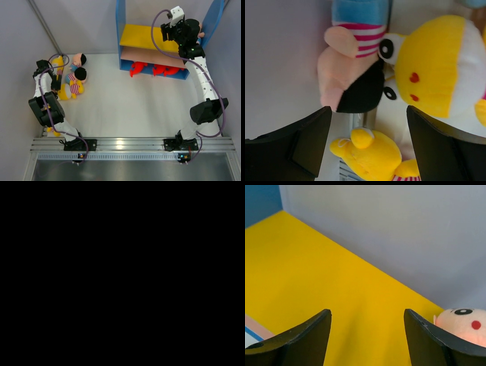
- how far is the doll @ (479, 328) away from the gripper tips
Reply in plain English.
- Estimated at 15.1 cm.
